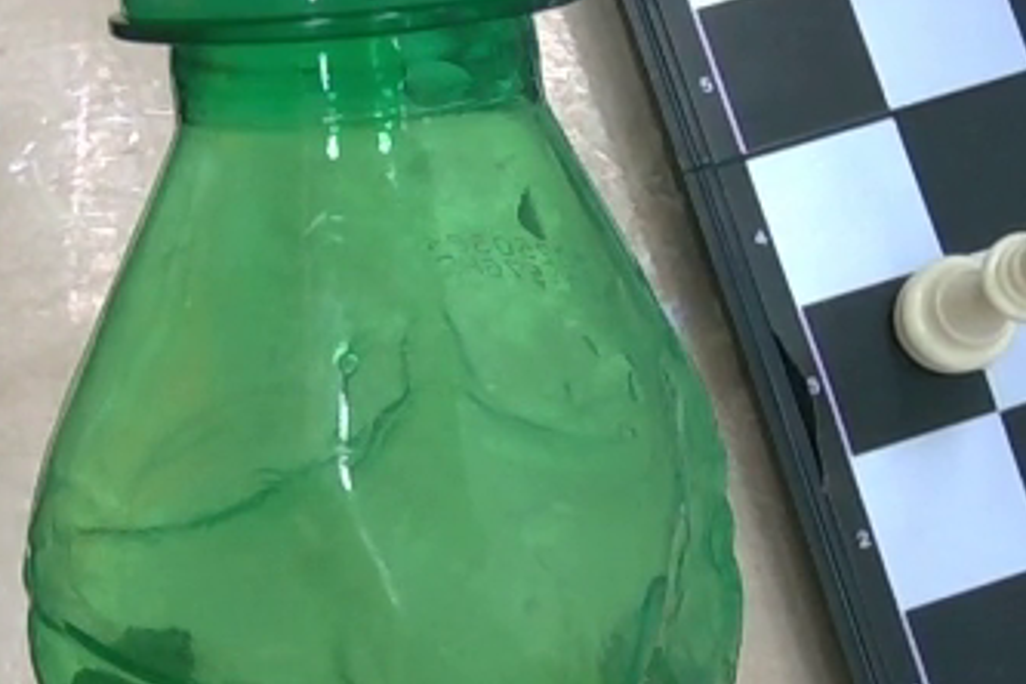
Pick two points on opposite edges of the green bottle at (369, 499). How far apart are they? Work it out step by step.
True size ≈ 5.2 cm
Opposite edges: (38, 499), (725, 499)
Apparent size = 725 - 38 = 687 px
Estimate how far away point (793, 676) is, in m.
0.282
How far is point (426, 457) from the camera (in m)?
0.079
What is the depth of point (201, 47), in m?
0.075
